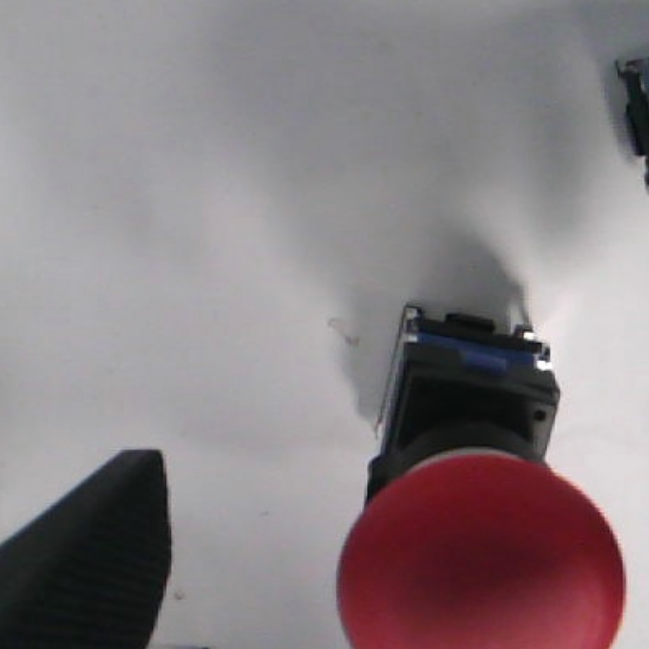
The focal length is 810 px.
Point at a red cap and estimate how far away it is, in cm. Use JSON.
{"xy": [481, 585], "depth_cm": 10.8}
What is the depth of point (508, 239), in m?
0.181
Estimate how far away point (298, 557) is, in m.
0.200
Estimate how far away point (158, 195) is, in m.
0.178
